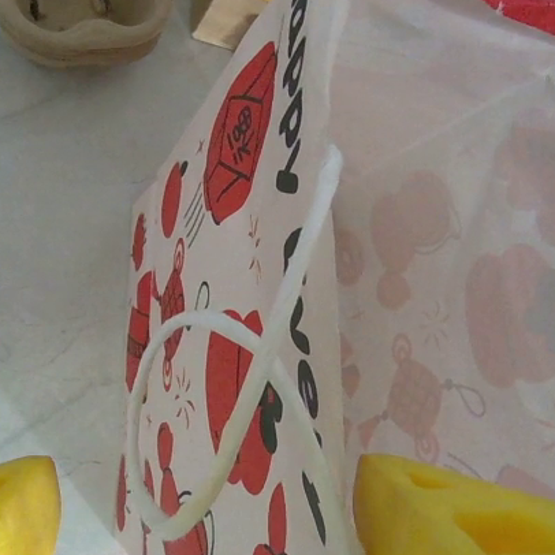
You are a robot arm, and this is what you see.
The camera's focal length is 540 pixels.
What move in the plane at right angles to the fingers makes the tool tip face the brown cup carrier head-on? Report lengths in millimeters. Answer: 82 millimeters left and 81 millimeters up
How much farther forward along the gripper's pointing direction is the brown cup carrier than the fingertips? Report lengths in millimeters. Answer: around 319 millimeters
